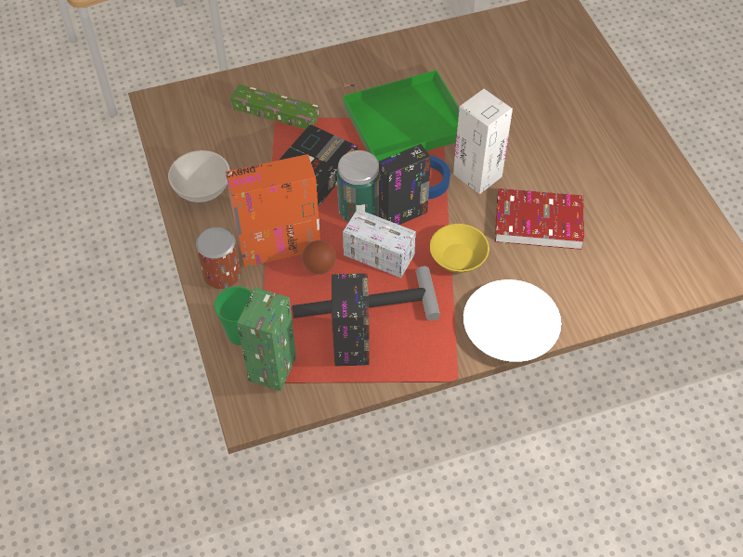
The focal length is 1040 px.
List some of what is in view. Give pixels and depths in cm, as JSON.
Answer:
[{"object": "box", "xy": [350, 319], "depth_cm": 179.4}]

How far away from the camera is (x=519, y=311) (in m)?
1.990

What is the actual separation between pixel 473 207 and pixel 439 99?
30.9 cm

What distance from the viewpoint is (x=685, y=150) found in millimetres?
3159

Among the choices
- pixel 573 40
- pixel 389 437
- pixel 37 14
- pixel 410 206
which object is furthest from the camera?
pixel 37 14

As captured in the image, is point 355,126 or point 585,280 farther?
point 355,126

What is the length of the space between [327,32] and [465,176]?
1.479 m

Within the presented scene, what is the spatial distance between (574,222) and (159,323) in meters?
1.242

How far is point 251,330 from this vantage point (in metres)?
1.744

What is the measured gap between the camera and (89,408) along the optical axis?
266.1 cm

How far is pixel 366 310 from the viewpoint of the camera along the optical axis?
1.795 meters

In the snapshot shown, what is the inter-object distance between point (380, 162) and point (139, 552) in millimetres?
1131

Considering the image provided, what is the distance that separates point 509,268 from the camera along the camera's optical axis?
205.3cm

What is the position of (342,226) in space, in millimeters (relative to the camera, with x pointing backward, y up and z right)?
(-2112, 107, -60)

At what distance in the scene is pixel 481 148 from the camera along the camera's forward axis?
205.4 cm

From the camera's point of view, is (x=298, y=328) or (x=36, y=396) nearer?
(x=298, y=328)

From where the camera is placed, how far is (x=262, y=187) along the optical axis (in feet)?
6.170

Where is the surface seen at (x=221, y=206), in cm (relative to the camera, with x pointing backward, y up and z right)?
(-214.5, 14.9, -31.0)
